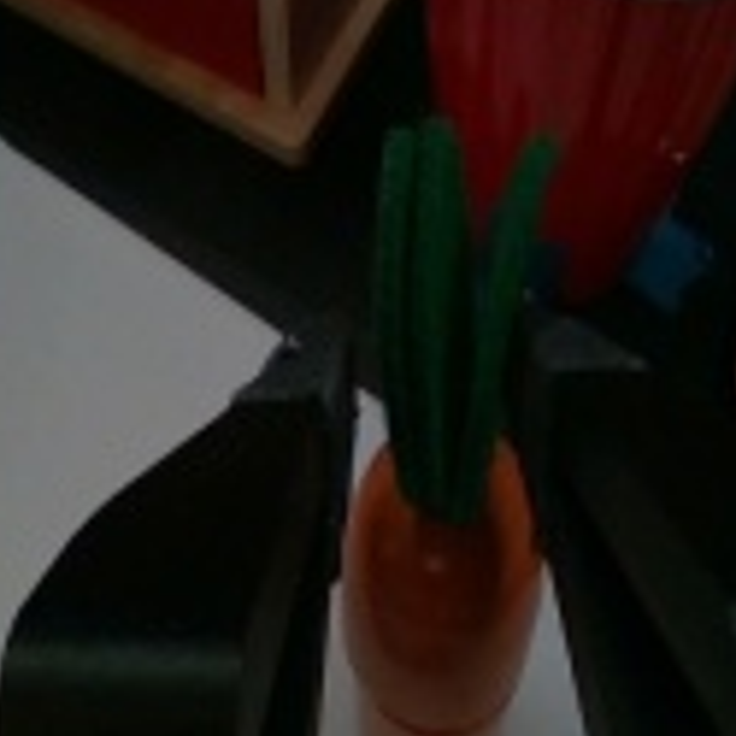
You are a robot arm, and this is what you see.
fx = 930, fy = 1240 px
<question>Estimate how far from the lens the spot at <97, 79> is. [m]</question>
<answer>0.331 meters</answer>
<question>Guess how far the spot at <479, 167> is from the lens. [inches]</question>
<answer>9.7 inches</answer>
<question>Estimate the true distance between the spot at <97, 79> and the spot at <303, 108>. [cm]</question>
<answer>8.3 centimeters</answer>
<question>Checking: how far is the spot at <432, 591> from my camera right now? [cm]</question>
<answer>15.3 centimeters</answer>
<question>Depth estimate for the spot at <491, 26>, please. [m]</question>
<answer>0.208 meters</answer>
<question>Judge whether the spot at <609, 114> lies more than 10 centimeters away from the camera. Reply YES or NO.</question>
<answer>YES</answer>
